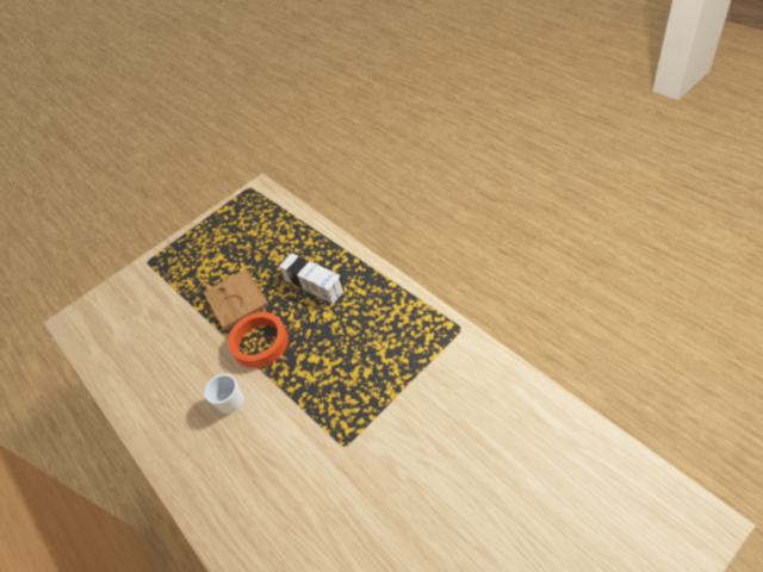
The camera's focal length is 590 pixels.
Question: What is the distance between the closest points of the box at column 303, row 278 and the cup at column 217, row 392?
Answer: 0.208 m

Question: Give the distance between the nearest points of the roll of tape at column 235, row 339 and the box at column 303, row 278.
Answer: 0.079 m

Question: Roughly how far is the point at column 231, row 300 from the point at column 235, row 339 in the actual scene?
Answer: 0.098 m

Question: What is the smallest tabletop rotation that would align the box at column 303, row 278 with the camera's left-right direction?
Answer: 35 degrees

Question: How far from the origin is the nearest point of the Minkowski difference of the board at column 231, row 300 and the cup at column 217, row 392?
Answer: 0.121 m

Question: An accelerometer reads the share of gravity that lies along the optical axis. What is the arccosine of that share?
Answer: 40 degrees

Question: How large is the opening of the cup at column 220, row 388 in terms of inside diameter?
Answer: 0.045 m

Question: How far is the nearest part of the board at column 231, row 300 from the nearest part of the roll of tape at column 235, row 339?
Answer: 0.018 m

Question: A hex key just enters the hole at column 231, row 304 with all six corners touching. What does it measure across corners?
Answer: 0.044 m

